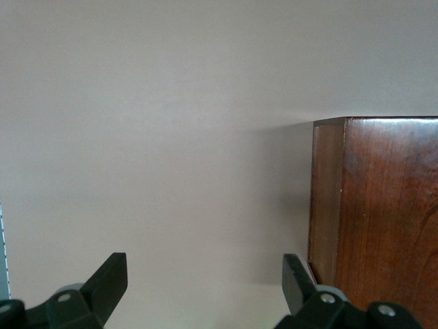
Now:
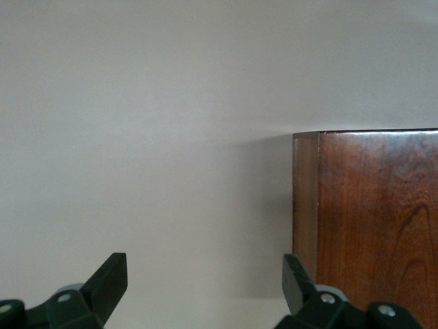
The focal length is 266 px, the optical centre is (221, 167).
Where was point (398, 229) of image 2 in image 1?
[423, 218]
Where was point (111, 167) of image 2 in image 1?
[131, 151]
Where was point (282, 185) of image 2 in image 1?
[301, 173]
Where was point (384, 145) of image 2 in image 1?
[413, 132]
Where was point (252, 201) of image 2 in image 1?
[270, 188]
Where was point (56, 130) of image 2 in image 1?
[78, 113]
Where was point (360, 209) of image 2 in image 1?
[384, 196]
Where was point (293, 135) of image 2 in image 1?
[314, 122]
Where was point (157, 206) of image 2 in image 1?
[175, 190]
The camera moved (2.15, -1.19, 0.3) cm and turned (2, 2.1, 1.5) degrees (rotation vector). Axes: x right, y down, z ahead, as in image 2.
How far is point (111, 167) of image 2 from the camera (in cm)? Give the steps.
Same point in image 1: (131, 151)
Lens distortion: small
Corrected for the turn = (131, 151) rotated by (-2, -2.1, -1.5) degrees = (120, 163)
Parallax in x = 120 - 111 = 9 px, too small to triangulate
Estimated depth ≈ 65.9 cm
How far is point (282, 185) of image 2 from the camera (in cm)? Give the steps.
Same point in image 1: (301, 173)
Lens distortion: small
Corrected for the turn = (301, 173) rotated by (-2, -2.1, -1.5) degrees = (291, 180)
Parallax in x = 291 - 282 = 9 px, too small to triangulate
Estimated depth ≈ 62.9 cm
